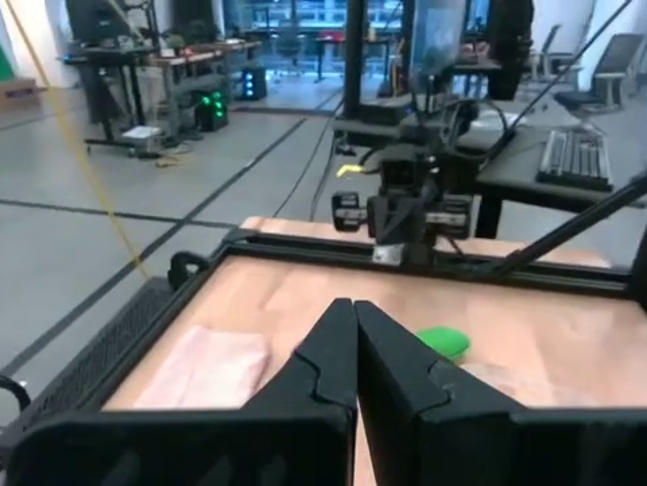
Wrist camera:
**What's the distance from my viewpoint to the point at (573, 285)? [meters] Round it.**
approximately 0.73 meters

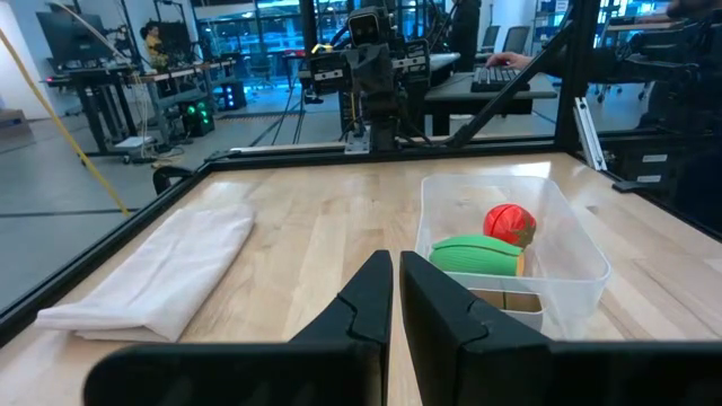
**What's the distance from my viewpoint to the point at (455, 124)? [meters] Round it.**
approximately 1.07 meters

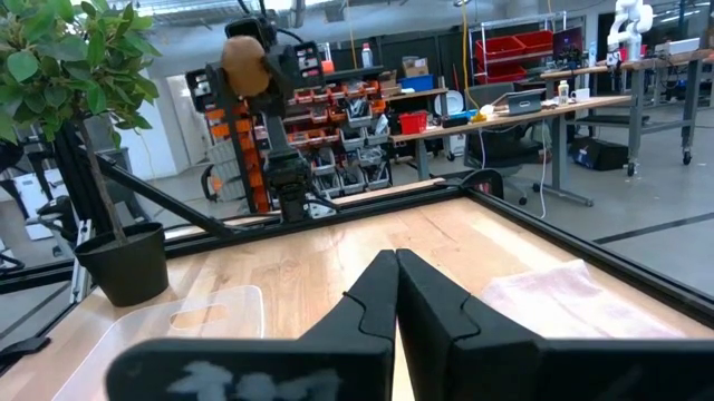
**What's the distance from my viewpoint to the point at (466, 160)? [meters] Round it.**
approximately 3.02 meters

